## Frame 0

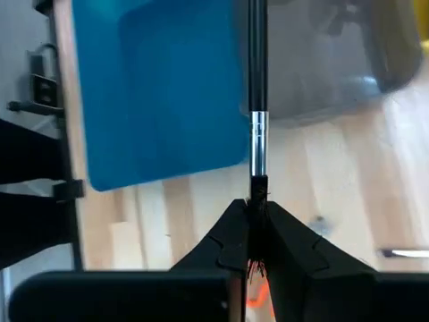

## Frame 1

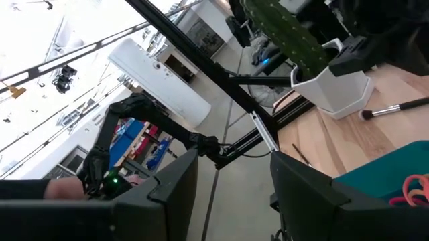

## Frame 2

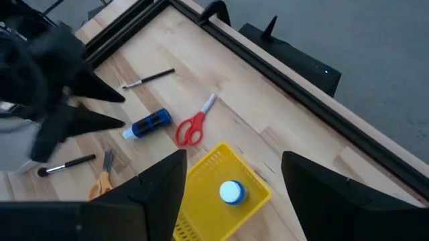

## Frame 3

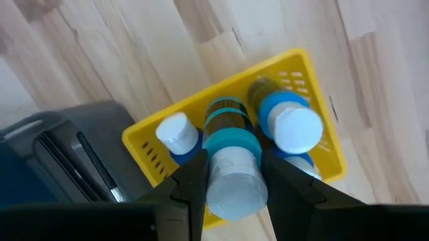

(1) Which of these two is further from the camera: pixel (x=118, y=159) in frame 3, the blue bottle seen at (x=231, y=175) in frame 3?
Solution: Between pixel (x=118, y=159) in frame 3 and the blue bottle seen at (x=231, y=175) in frame 3, the more distant from the lens is pixel (x=118, y=159) in frame 3.
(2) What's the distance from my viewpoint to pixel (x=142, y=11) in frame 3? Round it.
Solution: The z-distance from the camera to pixel (x=142, y=11) in frame 3 is 20 cm.
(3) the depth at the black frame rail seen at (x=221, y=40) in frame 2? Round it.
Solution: In camera coordinates, the black frame rail seen at (x=221, y=40) in frame 2 has a depth of 49 cm.
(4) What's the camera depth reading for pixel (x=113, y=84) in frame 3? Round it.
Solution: Pixel (x=113, y=84) in frame 3 lies at roughly 22 cm from the camera.
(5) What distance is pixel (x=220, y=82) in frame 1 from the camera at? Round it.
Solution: Pixel (x=220, y=82) in frame 1 lies at roughly 64 cm from the camera.
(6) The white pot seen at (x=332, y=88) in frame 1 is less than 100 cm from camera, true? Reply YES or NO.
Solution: YES
